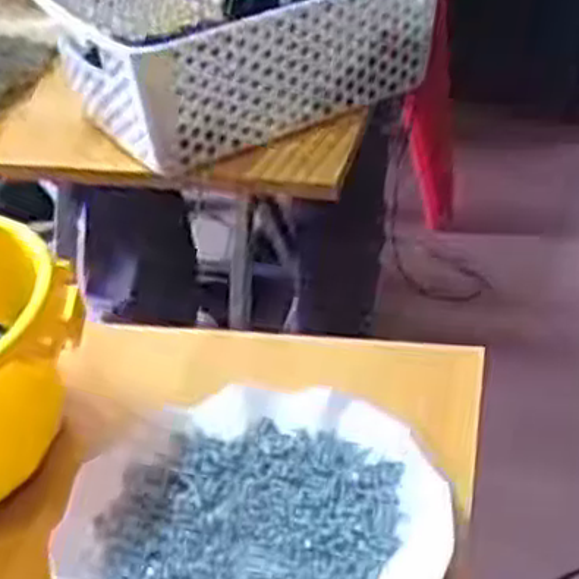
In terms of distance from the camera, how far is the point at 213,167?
0.817m

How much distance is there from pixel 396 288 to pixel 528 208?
37.3cm

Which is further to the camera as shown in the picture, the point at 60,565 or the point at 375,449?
the point at 375,449

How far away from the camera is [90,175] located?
851mm

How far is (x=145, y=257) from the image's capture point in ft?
4.524

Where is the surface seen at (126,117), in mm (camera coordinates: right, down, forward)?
(-125, -132, 789)

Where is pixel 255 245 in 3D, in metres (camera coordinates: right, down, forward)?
(-0.046, -0.059, 1.386)

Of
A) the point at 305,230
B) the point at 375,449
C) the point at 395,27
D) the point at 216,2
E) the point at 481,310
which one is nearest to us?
the point at 375,449

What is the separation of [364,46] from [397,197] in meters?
0.890

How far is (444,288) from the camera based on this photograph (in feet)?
5.070

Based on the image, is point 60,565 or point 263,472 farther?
point 263,472

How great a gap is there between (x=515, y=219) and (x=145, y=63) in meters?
1.187

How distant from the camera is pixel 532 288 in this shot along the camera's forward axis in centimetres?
176.6

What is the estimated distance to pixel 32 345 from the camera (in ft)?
1.583

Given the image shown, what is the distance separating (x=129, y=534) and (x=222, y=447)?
7.0 cm

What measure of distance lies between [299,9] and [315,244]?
0.631 metres

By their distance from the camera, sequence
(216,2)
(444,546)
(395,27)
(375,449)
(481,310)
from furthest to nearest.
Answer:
(481,310) → (216,2) → (395,27) → (375,449) → (444,546)

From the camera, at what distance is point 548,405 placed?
130.4 centimetres

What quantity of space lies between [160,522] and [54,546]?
5.1 centimetres

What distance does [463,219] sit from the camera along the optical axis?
1.803m

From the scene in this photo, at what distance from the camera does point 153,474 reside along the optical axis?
20.21 inches

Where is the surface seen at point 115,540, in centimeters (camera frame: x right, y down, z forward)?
(-8.3, 12.0, 48.1)

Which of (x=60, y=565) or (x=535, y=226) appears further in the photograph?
(x=535, y=226)
